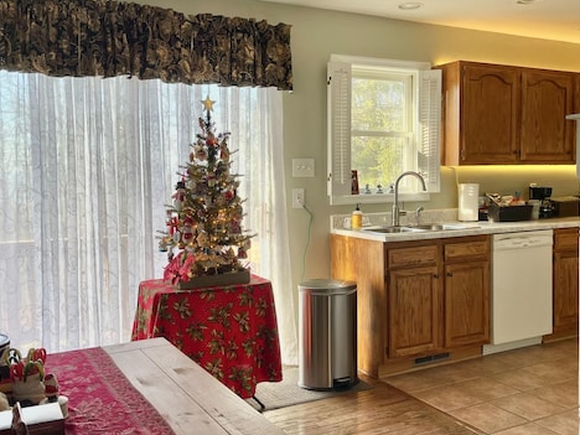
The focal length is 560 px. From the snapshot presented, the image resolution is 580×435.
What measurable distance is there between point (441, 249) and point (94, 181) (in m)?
2.45

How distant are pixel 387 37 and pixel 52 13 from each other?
2.52 metres

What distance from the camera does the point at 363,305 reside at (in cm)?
407

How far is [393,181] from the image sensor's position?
473 centimetres

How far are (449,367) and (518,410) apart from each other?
32.8 inches

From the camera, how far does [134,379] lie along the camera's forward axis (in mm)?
1606

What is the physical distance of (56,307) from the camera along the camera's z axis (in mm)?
3356

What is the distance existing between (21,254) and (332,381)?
2070 mm

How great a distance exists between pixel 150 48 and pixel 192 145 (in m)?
0.73

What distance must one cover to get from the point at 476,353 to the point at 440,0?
8.80 feet

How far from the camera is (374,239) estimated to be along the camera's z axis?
3.95 m

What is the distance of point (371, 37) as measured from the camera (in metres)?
4.45

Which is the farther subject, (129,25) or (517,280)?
(517,280)

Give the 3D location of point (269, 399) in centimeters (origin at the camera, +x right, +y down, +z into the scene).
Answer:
(-13, 116, 360)

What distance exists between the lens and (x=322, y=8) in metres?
4.21

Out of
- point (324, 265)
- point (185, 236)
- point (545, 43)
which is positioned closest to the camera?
point (185, 236)

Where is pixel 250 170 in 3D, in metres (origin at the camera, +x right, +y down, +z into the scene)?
(-0.27, -0.33, 3.96)

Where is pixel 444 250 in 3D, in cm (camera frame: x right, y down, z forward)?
(114, 25, 415)

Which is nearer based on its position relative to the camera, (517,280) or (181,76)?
(181,76)

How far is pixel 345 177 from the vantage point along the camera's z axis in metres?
4.34

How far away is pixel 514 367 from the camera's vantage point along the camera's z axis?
164 inches

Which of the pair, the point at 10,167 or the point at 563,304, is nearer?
the point at 10,167

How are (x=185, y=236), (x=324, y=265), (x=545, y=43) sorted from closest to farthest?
(x=185, y=236) → (x=324, y=265) → (x=545, y=43)
